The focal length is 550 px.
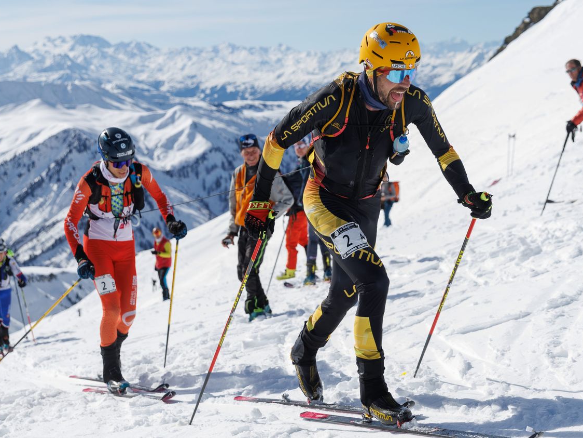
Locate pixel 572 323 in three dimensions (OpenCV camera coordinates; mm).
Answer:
(3029, 1125, 5725)

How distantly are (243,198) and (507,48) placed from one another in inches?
2246

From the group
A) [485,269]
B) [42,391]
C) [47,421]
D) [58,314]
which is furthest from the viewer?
[58,314]

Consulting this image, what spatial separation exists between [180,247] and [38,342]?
149ft

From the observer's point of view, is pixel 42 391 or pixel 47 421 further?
pixel 42 391

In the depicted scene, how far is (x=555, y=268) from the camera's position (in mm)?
7891

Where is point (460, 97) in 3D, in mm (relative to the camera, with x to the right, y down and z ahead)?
(14428, -10343, 45756)

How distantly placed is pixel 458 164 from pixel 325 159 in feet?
3.95

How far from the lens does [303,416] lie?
4815mm

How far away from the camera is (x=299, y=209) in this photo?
11190 mm

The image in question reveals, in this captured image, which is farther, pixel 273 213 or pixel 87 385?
pixel 87 385

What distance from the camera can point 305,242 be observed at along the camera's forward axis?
1291cm

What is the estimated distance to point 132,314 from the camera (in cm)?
709

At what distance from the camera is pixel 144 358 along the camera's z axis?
26.3 feet

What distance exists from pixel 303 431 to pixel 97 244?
3809mm

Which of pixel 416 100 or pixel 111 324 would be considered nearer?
pixel 416 100

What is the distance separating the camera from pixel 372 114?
459cm

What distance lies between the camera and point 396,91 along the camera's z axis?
4387mm

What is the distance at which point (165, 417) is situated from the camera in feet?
17.3

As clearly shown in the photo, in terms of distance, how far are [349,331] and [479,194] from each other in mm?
3401

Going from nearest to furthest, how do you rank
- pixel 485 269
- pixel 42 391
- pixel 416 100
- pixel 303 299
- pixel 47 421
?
pixel 416 100 < pixel 47 421 < pixel 42 391 < pixel 485 269 < pixel 303 299

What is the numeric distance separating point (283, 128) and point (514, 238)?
705 cm

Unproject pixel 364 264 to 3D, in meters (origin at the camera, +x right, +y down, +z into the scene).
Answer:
(0.59, 0.36, 4.33)
